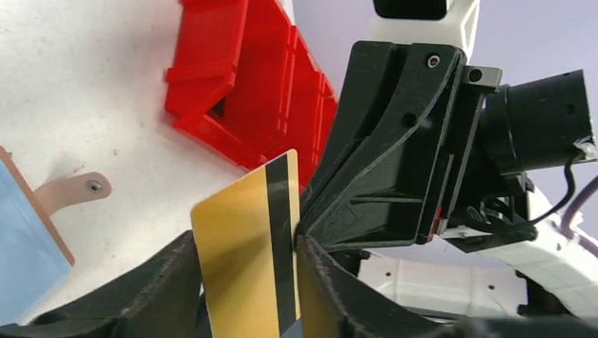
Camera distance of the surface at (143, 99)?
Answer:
37.6 cm
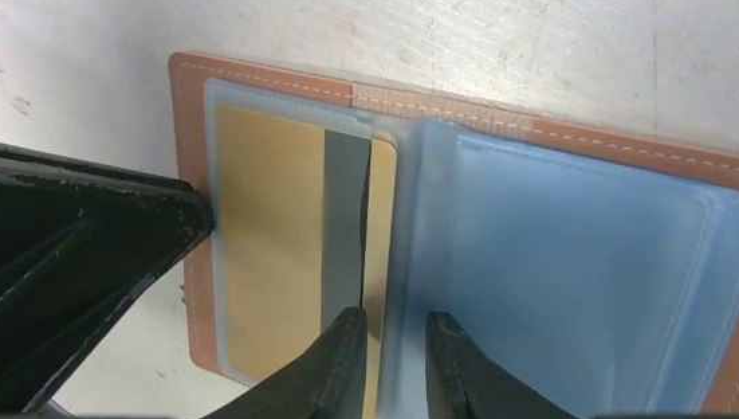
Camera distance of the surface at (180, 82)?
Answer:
16.9 cm
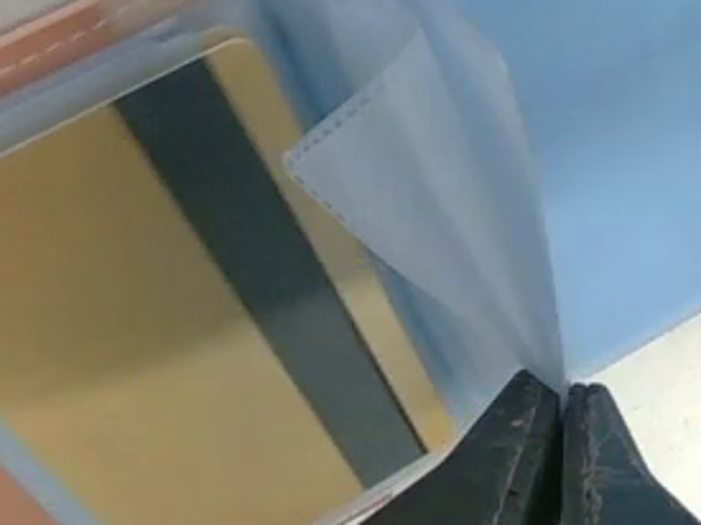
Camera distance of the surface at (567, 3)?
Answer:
16.1 cm
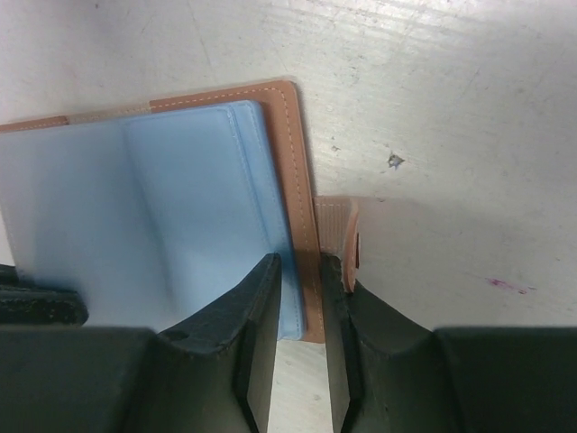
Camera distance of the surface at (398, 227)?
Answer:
13.4 cm
